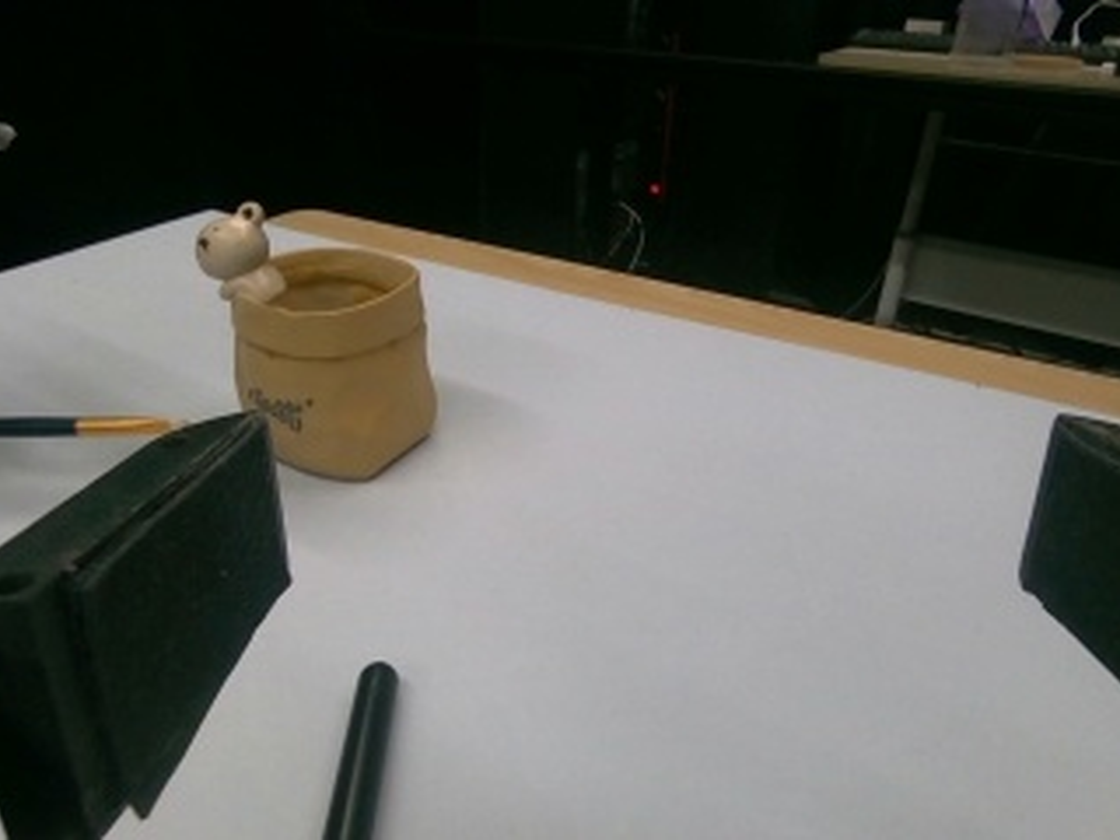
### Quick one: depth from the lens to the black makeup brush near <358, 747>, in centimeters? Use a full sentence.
From where the picture was taken, the black makeup brush near <358, 747> is about 20.0cm away.

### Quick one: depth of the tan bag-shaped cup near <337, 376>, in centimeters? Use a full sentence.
From where the picture was taken, the tan bag-shaped cup near <337, 376> is about 29.1cm away.

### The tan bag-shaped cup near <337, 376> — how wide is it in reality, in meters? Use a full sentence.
A gripper closing on the tan bag-shaped cup near <337, 376> needs an opening of about 0.075m.

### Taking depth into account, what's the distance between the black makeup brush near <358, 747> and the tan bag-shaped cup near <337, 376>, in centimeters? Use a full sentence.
Measured in 3D, the distance from the black makeup brush near <358, 747> to the tan bag-shaped cup near <337, 376> is 14.2cm.

